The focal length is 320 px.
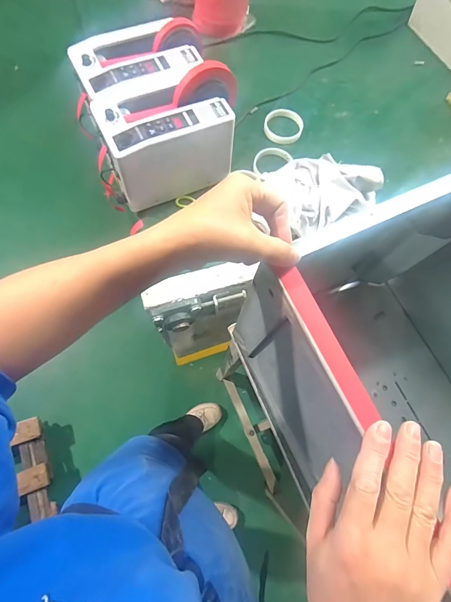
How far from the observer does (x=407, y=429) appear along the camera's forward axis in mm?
225

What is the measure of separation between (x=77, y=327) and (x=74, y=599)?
168 millimetres

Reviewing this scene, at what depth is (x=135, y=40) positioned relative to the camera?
0.617 m

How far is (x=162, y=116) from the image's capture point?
52.8 centimetres

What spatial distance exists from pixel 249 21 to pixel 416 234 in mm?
778

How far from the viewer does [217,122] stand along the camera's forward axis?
0.531 metres

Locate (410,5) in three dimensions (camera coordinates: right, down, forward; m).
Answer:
(0.480, -0.766, 0.836)

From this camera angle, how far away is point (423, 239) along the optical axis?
0.395m

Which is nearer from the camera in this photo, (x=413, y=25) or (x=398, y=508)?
(x=398, y=508)

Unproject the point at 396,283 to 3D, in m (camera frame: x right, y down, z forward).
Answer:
(0.312, -0.032, 0.589)

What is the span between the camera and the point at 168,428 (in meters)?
1.088

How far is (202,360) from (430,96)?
1.050 meters

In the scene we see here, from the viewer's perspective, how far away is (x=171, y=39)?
58.7cm

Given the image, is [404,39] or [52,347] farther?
[404,39]

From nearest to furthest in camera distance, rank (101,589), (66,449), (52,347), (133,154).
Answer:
(101,589)
(52,347)
(133,154)
(66,449)

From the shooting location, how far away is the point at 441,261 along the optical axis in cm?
49.3

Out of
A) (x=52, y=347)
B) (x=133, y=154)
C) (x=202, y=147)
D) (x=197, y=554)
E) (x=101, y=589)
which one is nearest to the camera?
(x=101, y=589)

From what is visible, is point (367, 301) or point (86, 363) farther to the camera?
point (86, 363)

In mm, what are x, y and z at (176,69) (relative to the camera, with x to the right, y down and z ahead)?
(-86, -407, 568)

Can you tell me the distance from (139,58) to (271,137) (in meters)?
0.295

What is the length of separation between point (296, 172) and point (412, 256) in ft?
0.936

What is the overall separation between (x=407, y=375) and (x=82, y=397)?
3.656ft

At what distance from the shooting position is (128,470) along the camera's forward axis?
418 mm
